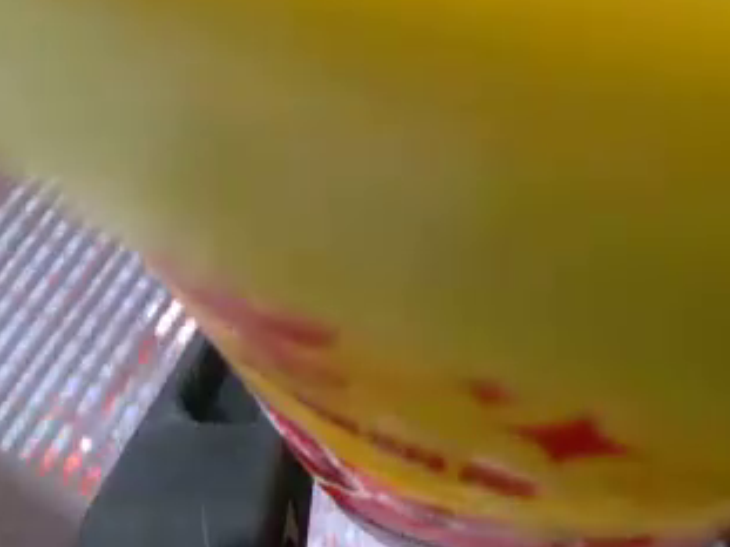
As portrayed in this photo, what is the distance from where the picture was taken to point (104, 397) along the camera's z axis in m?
0.376

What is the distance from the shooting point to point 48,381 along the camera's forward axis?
1.244ft

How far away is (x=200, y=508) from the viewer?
7.6 cm

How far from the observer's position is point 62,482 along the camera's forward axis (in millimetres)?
353

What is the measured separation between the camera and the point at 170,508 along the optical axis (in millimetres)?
77

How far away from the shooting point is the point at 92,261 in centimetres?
40.0

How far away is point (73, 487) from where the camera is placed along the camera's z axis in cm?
35.3
